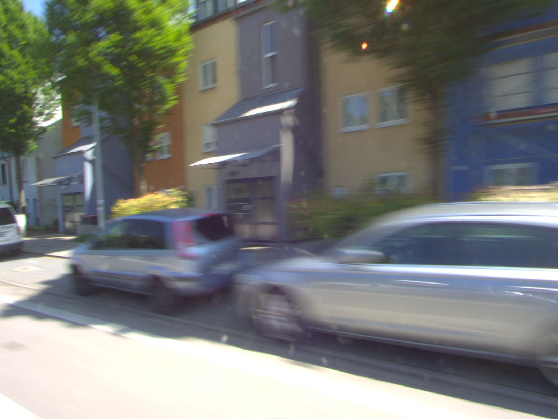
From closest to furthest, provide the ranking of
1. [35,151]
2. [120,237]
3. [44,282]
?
1. [120,237]
2. [44,282]
3. [35,151]

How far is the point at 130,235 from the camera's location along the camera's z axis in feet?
18.7

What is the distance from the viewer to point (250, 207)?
37.1ft

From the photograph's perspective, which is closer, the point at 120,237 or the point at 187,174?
the point at 120,237

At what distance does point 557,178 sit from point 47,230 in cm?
2310

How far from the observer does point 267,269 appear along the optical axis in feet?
13.6

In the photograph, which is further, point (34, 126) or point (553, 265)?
point (34, 126)

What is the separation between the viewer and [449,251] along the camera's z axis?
3.22 metres

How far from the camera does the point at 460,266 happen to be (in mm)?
3137

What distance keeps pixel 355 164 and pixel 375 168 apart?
28.5 inches

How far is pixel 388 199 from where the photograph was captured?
7.58 m

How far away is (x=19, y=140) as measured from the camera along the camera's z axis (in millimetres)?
18061

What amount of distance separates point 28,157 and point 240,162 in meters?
20.1

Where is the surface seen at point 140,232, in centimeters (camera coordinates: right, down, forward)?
(-226, 36, 558)

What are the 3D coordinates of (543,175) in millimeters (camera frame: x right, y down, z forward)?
(7063, -874, 9236)

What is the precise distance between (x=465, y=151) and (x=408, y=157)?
1590mm

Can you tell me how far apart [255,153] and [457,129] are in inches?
238

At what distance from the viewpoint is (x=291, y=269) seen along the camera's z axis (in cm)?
394

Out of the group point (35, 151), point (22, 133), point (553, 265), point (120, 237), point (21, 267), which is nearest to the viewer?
point (553, 265)

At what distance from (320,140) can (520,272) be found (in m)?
10.2

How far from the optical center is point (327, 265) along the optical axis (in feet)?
12.4

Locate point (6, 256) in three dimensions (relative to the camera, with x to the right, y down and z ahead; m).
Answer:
(-9.35, 1.55, 11.61)

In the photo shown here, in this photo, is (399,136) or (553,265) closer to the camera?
(553,265)
